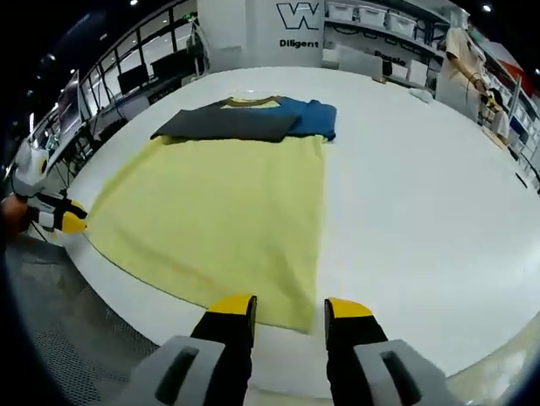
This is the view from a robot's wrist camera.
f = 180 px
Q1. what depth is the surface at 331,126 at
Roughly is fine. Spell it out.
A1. Twenty-seven centimetres

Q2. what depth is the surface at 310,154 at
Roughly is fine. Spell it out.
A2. Twenty-three centimetres

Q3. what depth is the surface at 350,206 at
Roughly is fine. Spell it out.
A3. Seventeen centimetres

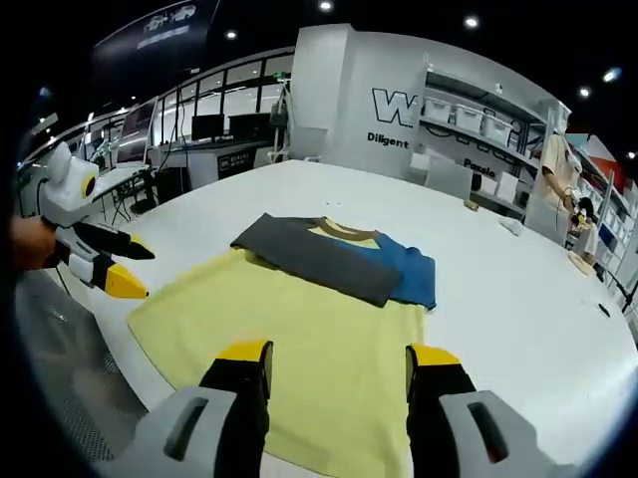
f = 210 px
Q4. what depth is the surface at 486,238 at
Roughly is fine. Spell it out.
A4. Fifty-five centimetres

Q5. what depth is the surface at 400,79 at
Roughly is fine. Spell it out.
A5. One hundred eighty-six centimetres

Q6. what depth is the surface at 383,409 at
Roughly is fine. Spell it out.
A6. Sixteen centimetres

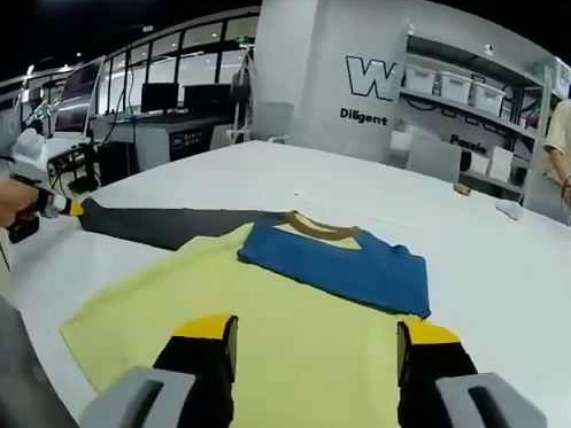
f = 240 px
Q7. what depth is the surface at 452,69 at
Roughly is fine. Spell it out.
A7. One hundred seventy-eight centimetres

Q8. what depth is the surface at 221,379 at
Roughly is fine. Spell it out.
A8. Seven centimetres

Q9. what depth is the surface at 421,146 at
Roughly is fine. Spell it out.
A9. One hundred sixty-three centimetres

